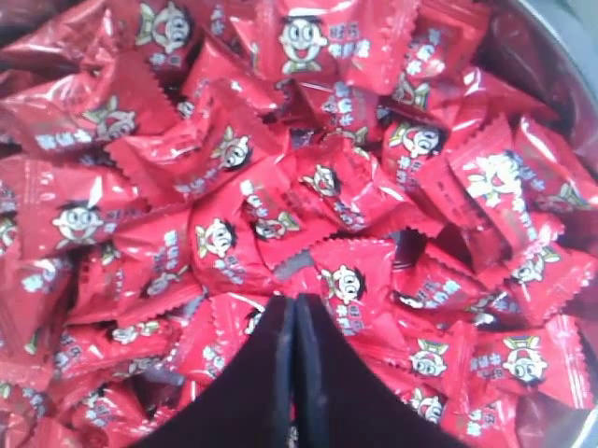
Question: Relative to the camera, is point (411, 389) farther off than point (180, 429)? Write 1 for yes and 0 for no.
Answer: 1

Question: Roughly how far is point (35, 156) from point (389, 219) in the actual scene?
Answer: Roughly 4.2 inches

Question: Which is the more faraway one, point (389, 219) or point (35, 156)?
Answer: Point (389, 219)

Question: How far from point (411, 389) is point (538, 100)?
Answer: Roughly 4.2 inches

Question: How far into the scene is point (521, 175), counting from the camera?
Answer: Roughly 5.4 inches

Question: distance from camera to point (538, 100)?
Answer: Roughly 5.4 inches

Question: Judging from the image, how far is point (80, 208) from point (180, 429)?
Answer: Roughly 3.5 inches

